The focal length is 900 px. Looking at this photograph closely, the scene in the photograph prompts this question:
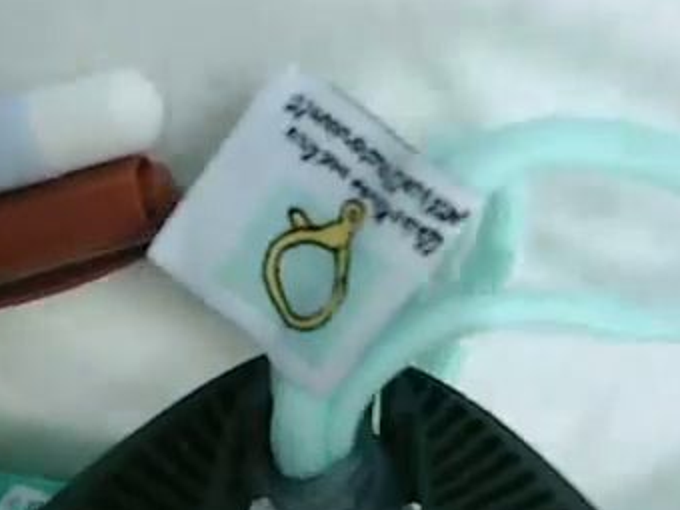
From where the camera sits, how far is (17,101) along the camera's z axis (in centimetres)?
11.7

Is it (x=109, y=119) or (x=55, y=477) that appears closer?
(x=109, y=119)

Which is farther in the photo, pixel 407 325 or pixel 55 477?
pixel 55 477

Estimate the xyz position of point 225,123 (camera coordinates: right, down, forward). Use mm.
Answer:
(-16, -18, 123)

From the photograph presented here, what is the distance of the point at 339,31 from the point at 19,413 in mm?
78

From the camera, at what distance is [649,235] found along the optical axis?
0.413 feet

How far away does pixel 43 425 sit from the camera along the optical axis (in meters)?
0.14

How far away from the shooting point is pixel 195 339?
5.38 inches

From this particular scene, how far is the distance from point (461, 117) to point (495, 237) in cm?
1.8

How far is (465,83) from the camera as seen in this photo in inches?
4.68

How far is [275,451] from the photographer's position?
0.12 metres

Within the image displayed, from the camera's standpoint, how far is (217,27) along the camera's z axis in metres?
0.12

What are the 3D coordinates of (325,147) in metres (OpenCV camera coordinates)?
(-0.002, -0.013, 0.107)

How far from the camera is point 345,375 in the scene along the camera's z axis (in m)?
0.11

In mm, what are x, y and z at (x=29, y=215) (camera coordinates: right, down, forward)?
(-40, -5, 117)

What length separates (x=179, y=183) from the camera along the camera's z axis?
0.13 metres

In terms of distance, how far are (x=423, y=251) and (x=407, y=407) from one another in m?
0.02

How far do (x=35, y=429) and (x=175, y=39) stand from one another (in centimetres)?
6.7

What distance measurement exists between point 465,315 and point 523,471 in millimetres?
23
